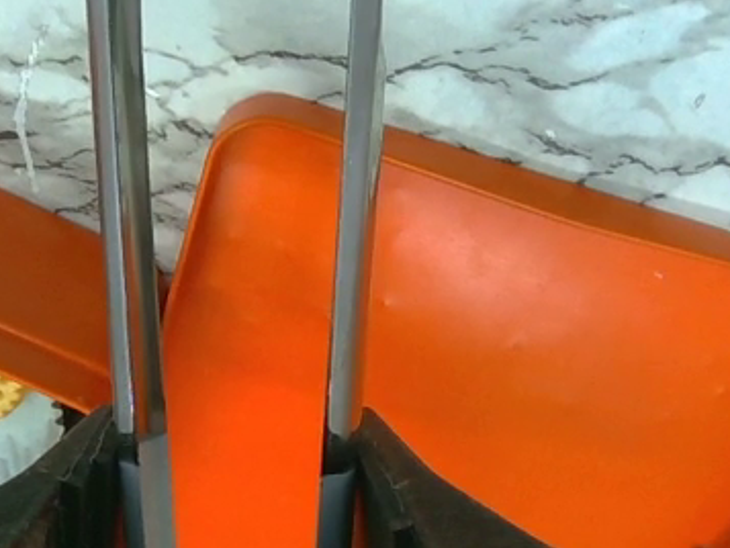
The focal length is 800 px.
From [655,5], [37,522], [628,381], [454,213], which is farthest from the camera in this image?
[628,381]

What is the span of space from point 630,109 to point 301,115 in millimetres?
78

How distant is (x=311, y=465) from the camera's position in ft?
0.83

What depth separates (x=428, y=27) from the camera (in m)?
0.19

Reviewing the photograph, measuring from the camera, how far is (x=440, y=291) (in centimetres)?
22.1

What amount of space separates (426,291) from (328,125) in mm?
57

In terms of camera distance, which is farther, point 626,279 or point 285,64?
point 626,279

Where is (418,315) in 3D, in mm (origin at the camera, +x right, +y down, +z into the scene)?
(14, 12, 224)

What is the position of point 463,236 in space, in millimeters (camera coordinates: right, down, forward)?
(25, -10, 213)

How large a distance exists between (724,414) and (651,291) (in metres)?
0.05

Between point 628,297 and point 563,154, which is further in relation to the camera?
point 628,297

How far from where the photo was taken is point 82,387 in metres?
0.17

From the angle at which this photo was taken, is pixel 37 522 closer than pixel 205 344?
Yes

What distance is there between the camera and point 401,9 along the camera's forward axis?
7.23 inches

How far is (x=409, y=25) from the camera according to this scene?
0.19 metres

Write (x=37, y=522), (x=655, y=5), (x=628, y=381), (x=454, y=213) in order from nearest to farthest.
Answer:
(x=37, y=522) < (x=655, y=5) < (x=454, y=213) < (x=628, y=381)

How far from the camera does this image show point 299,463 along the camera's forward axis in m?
0.25

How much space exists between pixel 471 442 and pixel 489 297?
0.05 meters

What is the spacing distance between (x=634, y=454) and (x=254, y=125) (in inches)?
6.14

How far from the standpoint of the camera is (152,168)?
0.657 feet

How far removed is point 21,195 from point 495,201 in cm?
12.2

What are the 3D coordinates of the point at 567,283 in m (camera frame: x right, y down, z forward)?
(0.053, 0.003, 0.221)

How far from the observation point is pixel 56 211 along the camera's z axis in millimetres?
205
